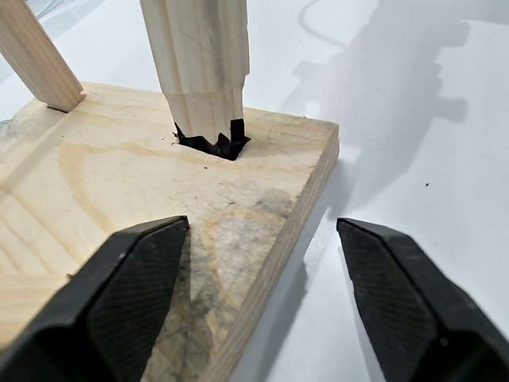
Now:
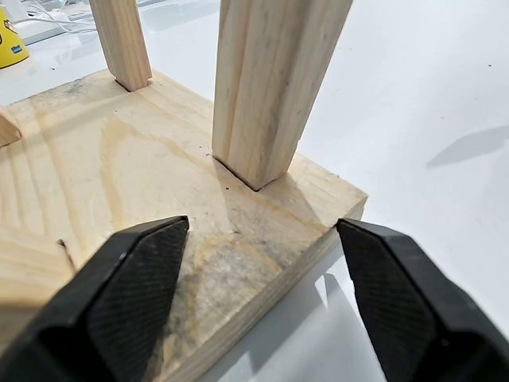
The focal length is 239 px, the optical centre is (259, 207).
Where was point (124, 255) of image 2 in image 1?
on the gripper
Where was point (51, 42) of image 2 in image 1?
out of view
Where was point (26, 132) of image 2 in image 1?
out of view
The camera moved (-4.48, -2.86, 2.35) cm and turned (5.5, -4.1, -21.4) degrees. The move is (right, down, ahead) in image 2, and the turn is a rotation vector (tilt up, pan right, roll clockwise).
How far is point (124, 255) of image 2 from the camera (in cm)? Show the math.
In image 1: it moves with the camera, so can't triangulate
Depth by eye: about 6.2 cm
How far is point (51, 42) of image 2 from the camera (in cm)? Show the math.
In image 1: out of view, so can't triangulate
Depth by eye: about 37.6 cm
